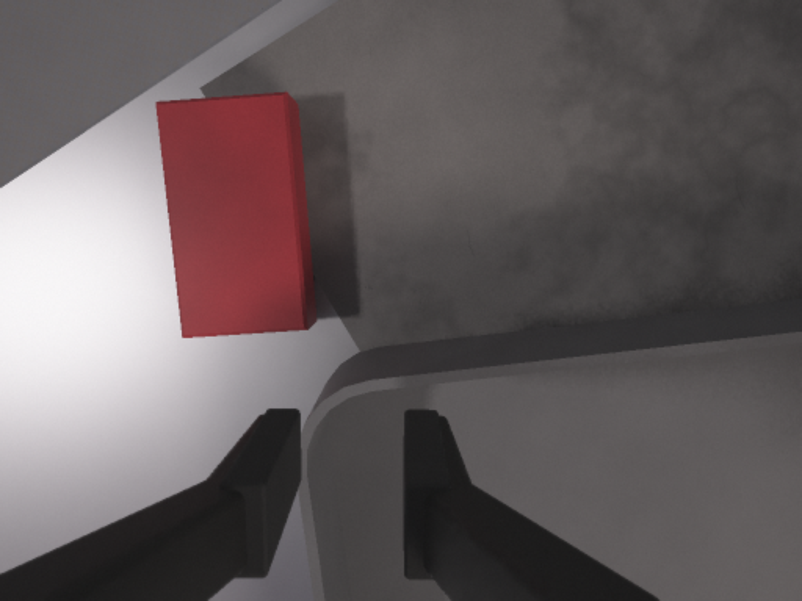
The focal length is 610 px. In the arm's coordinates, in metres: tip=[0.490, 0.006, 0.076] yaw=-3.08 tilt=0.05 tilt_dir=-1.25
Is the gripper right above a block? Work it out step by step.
Block: at (237, 213)
Going straight down, the gripper lands at: (373, 364)
Offset right in the image: about -0.040 m
Offset up in the image: about 0.051 m
Image right, in the arm's axes = (cos(yaw), sin(yaw)) = (cos(-3.08), sin(-3.08)) = (-0.998, -0.062)
Image up, in the arm's axes = (-sin(yaw), cos(yaw)) = (0.062, -0.998)
Move = offset right * image right + offset up * image up = -0.040 * (-0.998, -0.062) + 0.051 * (0.062, -0.998) = (0.043, -0.048) m
Goal = tip + move = (0.490, 0.006) + (0.043, -0.048) = (0.533, -0.042) m
Distance to move = sqrt(0.043^2 + (-0.048)^2) = 0.064 m
Lined up (within 0.02 m)? 0.064 >= 0.02, so no
